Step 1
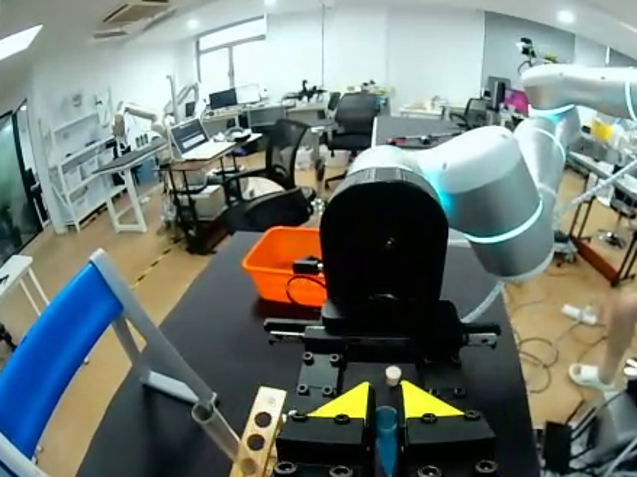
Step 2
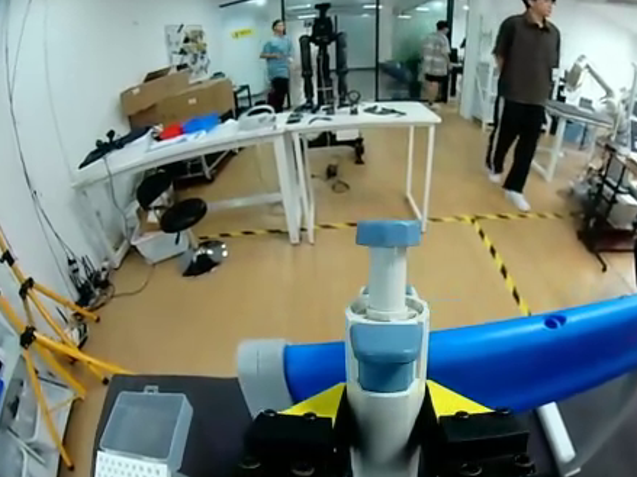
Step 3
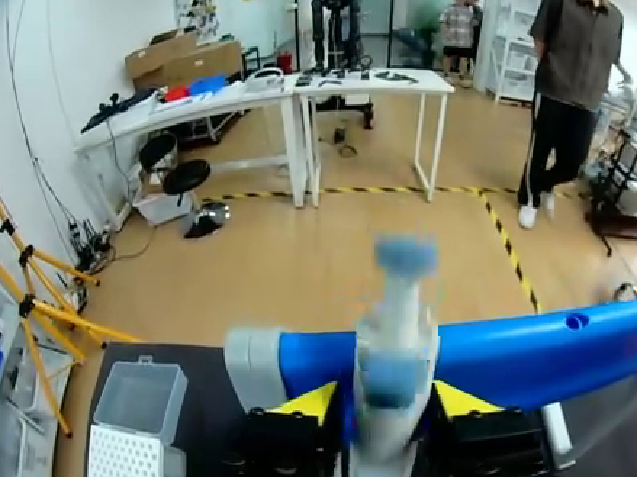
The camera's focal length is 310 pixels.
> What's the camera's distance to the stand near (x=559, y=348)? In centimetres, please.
About 9.9 cm
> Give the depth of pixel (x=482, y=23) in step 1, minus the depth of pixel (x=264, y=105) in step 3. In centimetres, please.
211.4 cm
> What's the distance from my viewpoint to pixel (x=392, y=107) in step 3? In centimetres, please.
About 314.7 cm
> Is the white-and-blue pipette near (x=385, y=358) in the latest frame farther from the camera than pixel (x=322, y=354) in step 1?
No
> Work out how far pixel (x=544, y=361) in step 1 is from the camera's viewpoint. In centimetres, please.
About 112.1 cm
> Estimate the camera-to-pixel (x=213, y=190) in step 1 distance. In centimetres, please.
About 262.4 cm
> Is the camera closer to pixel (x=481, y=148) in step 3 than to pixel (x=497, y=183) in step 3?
No
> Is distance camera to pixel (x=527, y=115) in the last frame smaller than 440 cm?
Yes
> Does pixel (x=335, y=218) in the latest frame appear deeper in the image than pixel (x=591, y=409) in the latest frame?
Yes
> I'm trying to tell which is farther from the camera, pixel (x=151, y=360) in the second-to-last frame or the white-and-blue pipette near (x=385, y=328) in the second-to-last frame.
Pixel (x=151, y=360) in the second-to-last frame
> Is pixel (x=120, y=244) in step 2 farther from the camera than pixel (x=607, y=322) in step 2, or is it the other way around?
Pixel (x=120, y=244) in step 2
